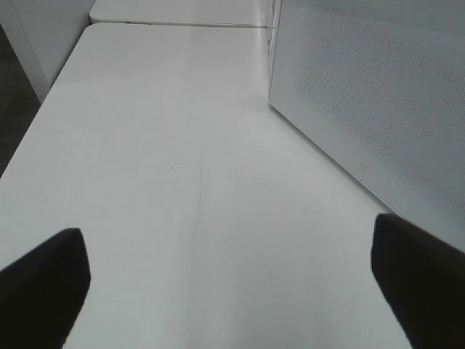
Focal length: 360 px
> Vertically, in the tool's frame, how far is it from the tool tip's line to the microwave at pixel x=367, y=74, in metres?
0.023 metres up.
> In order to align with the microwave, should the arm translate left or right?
Right.
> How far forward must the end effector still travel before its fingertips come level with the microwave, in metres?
0.268 metres.
